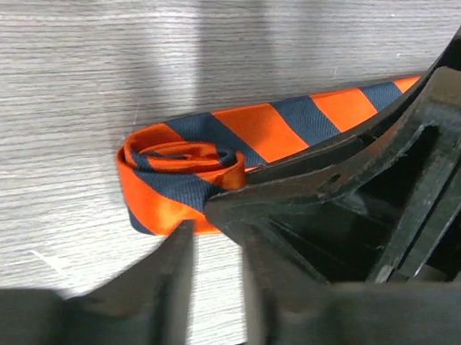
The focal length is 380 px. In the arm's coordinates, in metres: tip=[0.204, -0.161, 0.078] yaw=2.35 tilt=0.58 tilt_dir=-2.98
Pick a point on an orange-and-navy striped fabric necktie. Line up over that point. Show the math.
Orange-and-navy striped fabric necktie: pixel (185, 159)
Going straight down, the gripper lands at: (174, 170)
Gap right in the image ~ -0.003 m
Gap up in the image ~ 0.017 m
Image right, in the arm's axes = (cos(yaw), sin(yaw)) = (cos(2.35), sin(2.35)) = (-0.703, 0.711)
Image up, in the arm's axes = (-sin(yaw), cos(yaw)) = (-0.711, -0.703)
Move = gap right * image right + gap up * image up = -0.003 * (-0.703, 0.711) + 0.017 * (-0.711, -0.703) = (-0.010, -0.014) m
Target = tip + move = (0.204, -0.161) + (-0.010, -0.014) = (0.194, -0.175) m
Length of the move = sqrt((-0.010)**2 + (-0.014)**2) = 0.017 m
Lined up to begin with (within 0.02 m)? 0.017 < 0.02, so yes
